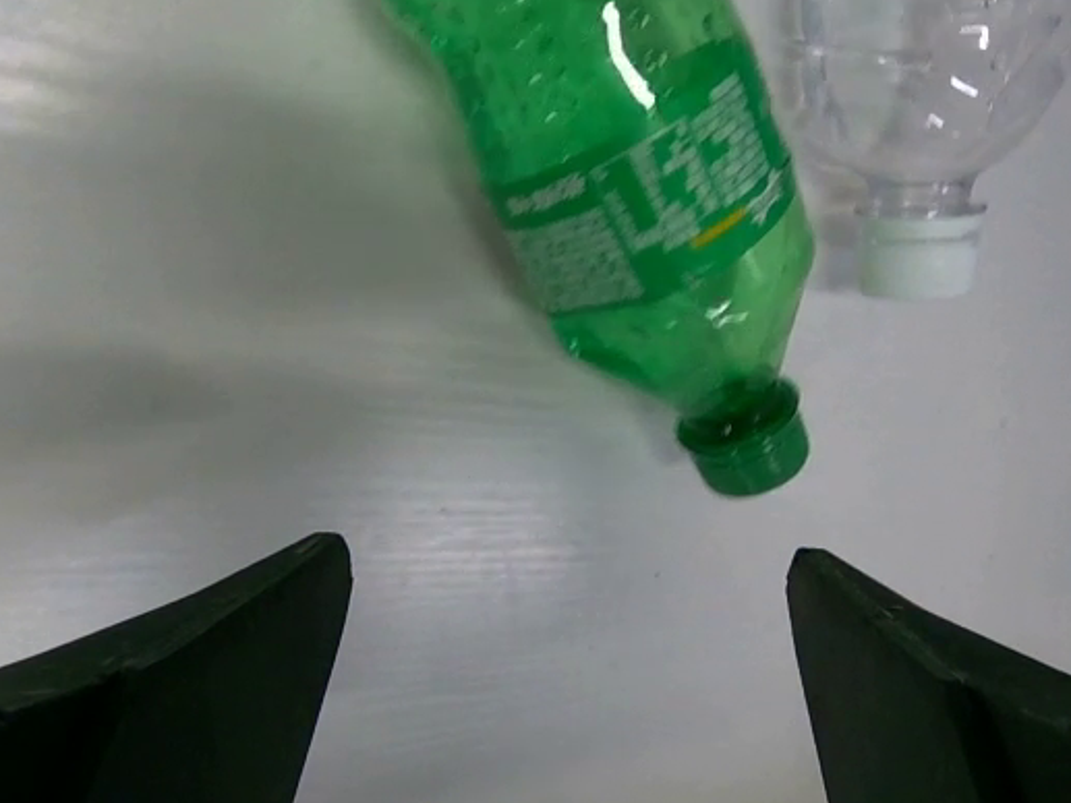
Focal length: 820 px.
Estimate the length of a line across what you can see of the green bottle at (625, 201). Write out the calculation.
True span ≈ 5.6 cm
Edges: (514, 257), (775, 126)
Span in pixels = √((775 - 514)² + (257 - 126)²) = 292 px
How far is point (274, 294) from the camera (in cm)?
17.0
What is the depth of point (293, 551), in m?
0.135
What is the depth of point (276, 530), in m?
0.185
